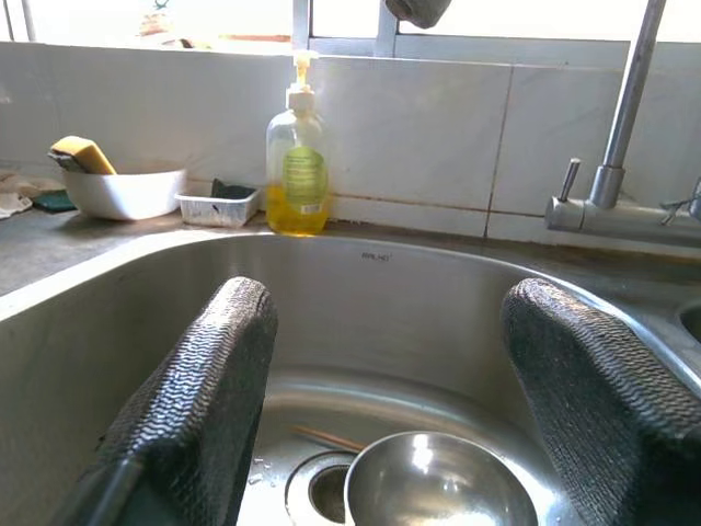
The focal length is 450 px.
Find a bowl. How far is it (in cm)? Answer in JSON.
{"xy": [414, 479], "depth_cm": 38.6}
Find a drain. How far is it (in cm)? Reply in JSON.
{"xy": [314, 487], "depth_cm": 41.7}
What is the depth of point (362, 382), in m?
0.52
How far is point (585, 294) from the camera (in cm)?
38.1
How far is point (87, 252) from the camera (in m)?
0.39
